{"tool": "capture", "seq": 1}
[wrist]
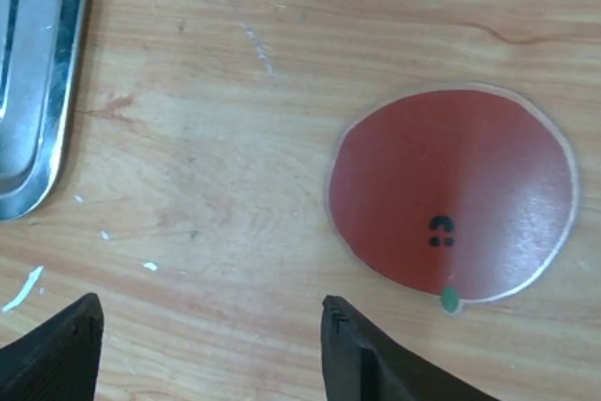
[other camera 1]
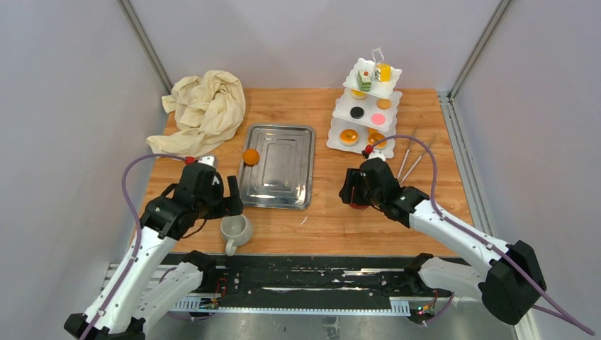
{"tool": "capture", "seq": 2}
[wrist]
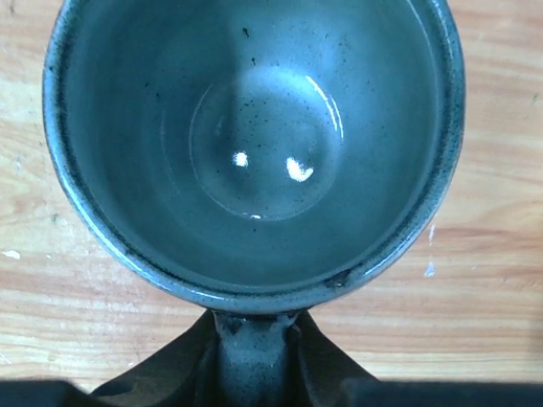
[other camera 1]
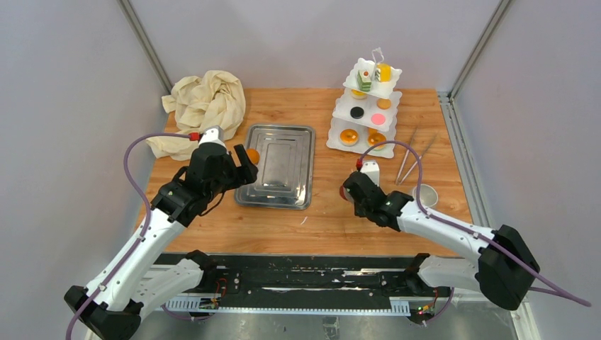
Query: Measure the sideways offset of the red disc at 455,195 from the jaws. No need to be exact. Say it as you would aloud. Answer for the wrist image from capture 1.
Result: right by nine centimetres
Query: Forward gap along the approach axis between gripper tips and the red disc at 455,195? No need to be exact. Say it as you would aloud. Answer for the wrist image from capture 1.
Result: seven centimetres
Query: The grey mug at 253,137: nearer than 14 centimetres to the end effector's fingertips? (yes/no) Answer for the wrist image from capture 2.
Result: yes
